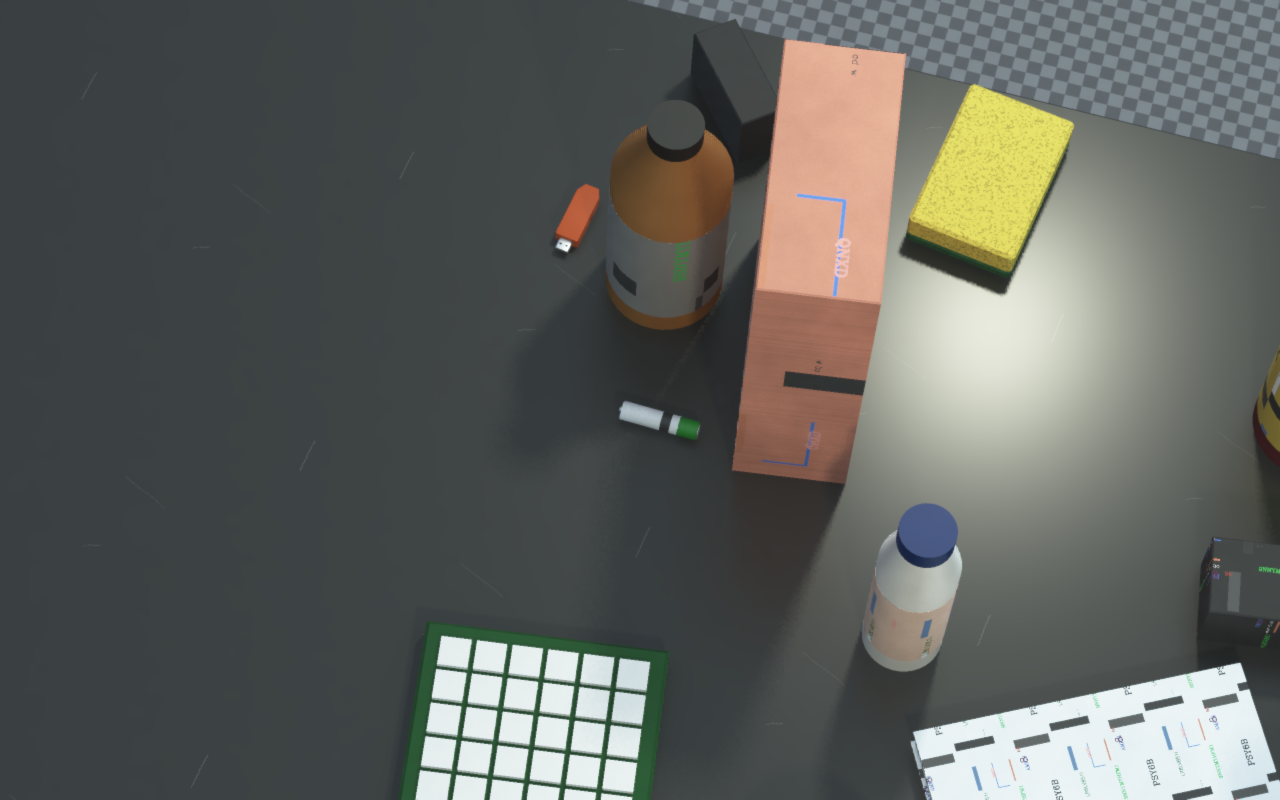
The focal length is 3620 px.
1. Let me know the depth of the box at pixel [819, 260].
5.9 ft
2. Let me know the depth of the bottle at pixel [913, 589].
6.0 ft
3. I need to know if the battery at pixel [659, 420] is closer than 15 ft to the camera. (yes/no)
Yes
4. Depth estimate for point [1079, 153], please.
6.8 ft
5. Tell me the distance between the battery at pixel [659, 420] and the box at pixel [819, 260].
0.7 ft
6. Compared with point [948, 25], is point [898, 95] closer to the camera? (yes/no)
Yes
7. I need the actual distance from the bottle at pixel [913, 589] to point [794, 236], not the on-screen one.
0.6 ft
